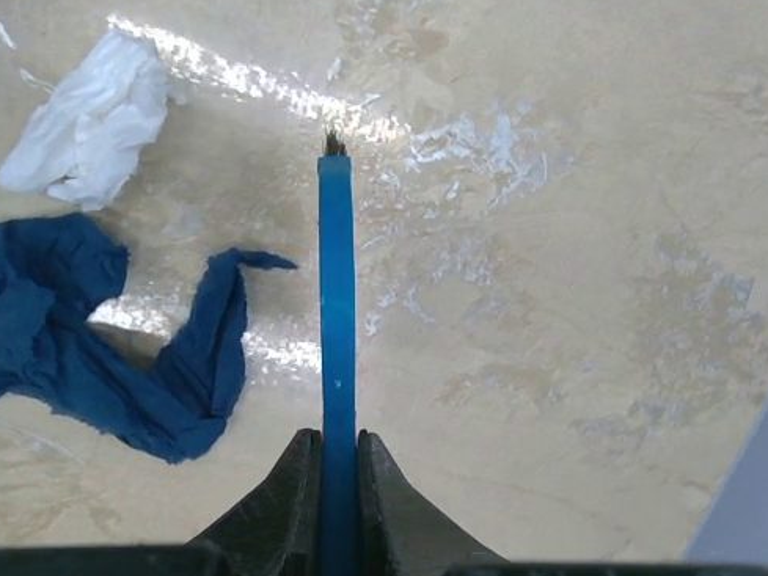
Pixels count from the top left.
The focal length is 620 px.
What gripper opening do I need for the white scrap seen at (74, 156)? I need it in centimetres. roughly 3.7 cm
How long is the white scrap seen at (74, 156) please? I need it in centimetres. roughly 6.7 cm
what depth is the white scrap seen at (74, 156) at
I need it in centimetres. roughly 22.2 cm
